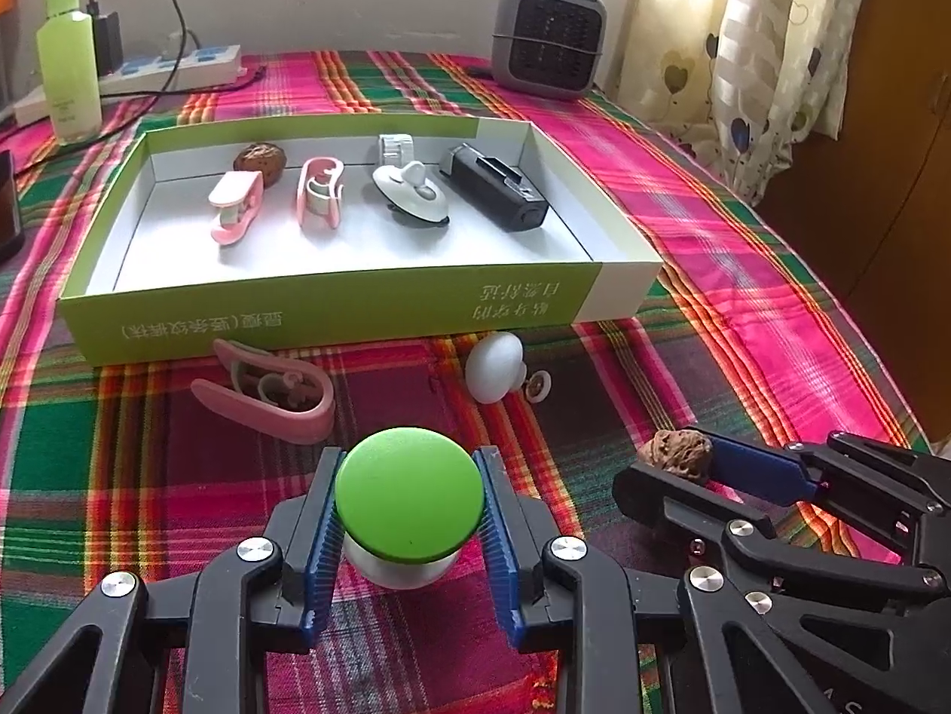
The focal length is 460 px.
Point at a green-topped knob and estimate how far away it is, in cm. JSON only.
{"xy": [408, 495], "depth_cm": 9.6}
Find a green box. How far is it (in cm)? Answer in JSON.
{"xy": [334, 313], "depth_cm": 15.8}
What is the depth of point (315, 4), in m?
0.491
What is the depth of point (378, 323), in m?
0.167
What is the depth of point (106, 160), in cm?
26.0
